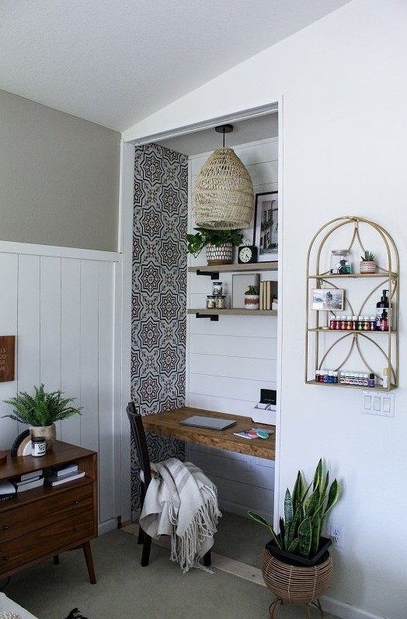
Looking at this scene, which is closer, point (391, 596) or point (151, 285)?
point (391, 596)

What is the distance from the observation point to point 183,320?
405cm

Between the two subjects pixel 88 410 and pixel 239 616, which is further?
pixel 88 410

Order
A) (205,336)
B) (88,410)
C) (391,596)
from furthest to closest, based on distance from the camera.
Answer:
(205,336) > (88,410) > (391,596)

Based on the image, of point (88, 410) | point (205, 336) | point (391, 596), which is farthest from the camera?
point (205, 336)

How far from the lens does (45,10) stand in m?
2.31

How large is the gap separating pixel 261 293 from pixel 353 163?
1112 millimetres

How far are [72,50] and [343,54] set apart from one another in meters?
1.33

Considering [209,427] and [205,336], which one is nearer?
[209,427]

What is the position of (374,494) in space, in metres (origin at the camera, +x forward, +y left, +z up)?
(2.46, -0.80, -0.86)

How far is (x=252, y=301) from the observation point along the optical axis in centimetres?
345

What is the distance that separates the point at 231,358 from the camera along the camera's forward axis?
12.5 ft

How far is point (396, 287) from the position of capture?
7.91ft

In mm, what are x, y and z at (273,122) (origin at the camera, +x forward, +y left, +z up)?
(3268, -434, 1154)

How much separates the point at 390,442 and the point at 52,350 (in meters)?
1.91

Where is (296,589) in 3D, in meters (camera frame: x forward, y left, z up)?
(2.34, -0.41, -1.23)

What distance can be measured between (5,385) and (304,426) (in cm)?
161

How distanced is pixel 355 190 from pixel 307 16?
2.92ft

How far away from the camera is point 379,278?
249cm

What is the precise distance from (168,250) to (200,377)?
3.22 feet

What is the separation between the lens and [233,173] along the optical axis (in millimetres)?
3193

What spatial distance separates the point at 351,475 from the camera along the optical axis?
254 centimetres

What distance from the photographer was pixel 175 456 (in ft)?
13.2
